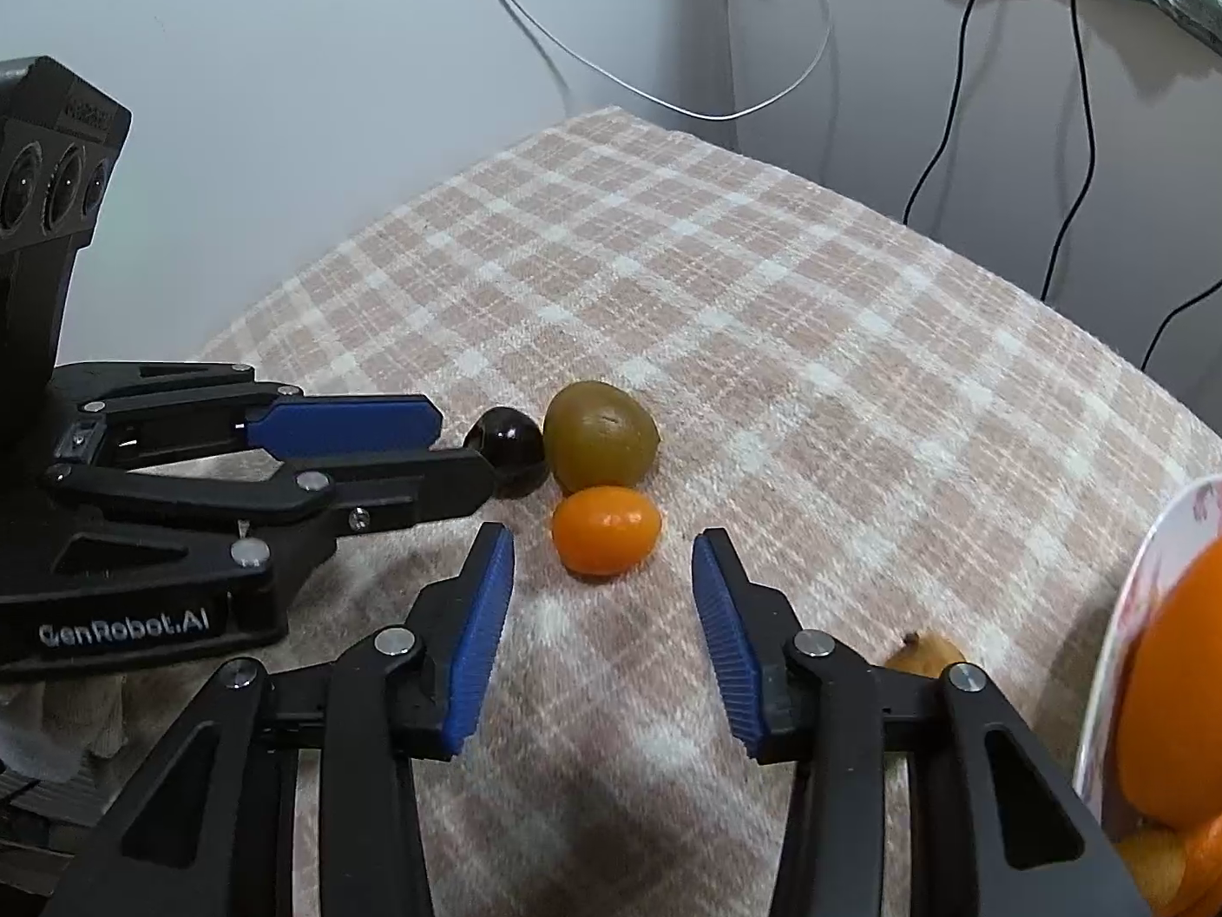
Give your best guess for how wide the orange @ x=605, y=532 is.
about 0.029 metres

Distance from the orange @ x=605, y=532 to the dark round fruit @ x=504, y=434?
about 0.044 metres

